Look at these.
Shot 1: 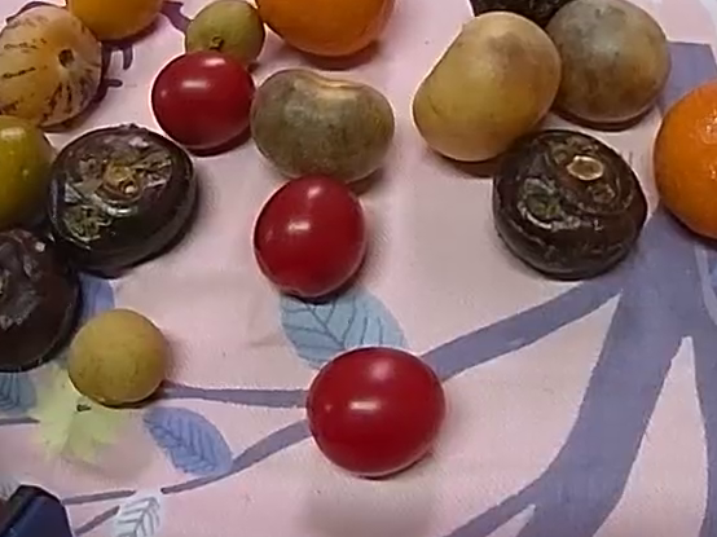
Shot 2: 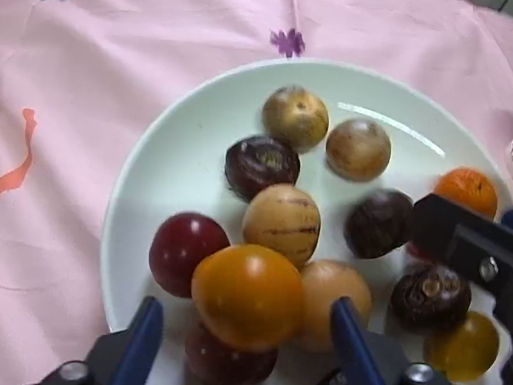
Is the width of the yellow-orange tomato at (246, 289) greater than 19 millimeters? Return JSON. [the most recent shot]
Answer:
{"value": true}
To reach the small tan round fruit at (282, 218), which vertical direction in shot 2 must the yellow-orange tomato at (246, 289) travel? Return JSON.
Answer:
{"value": "up"}
